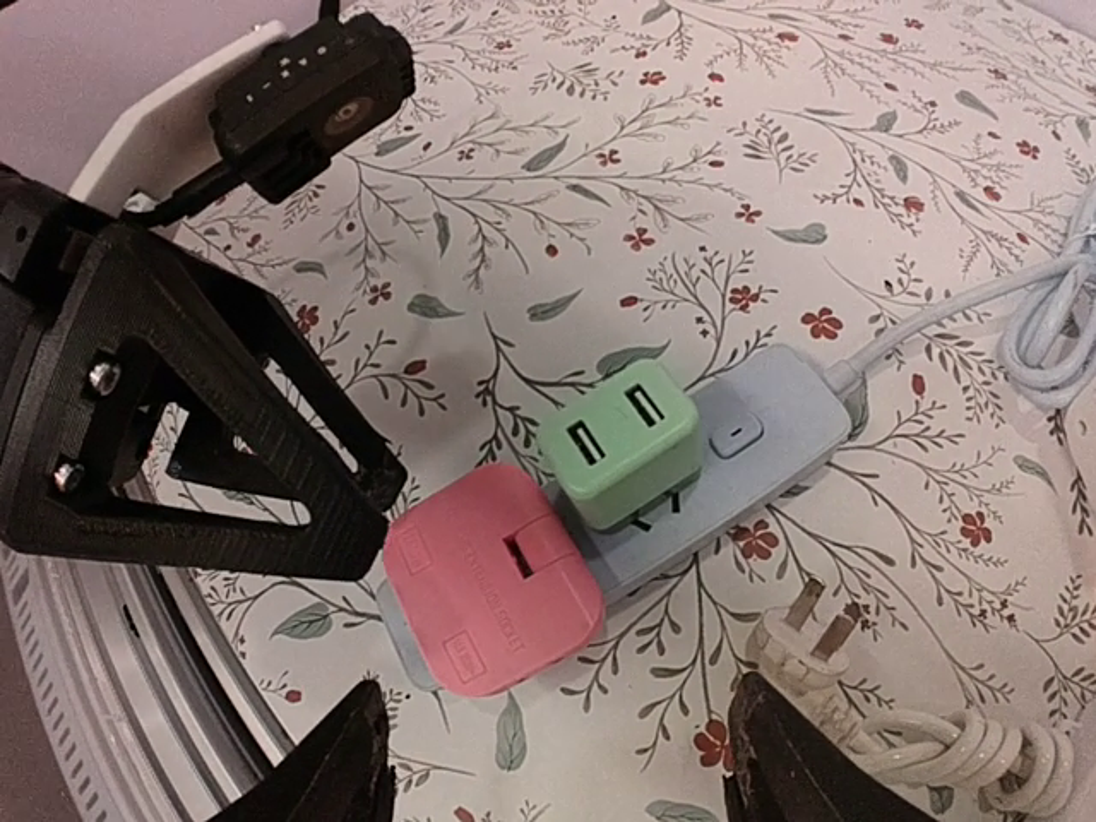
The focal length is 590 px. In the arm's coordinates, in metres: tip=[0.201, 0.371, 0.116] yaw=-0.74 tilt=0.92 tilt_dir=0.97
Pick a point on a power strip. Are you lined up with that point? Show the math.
Power strip: at (774, 420)
Spot straight below the gripper: (612, 695)
Gap right in the picture ~ 0.063 m
Gap up in the picture ~ 0.083 m
Picture right, in the arm's axes = (cos(yaw), sin(yaw)) = (cos(-0.74), sin(-0.74)) = (0.738, -0.674)
Picture up, in the arm's axes = (-sin(yaw), cos(yaw)) = (0.674, 0.738)
Move = gap right * picture right + gap up * picture up = 0.063 * (0.738, -0.674) + 0.083 * (0.674, 0.738) = (0.102, 0.019) m
Target = tip + move = (0.201, 0.371) + (0.102, 0.019) = (0.303, 0.390) m
Distance to move = sqrt(0.102**2 + 0.019**2) = 0.104 m
Lined up (within 0.02 m)? 0.104 >= 0.02, so no
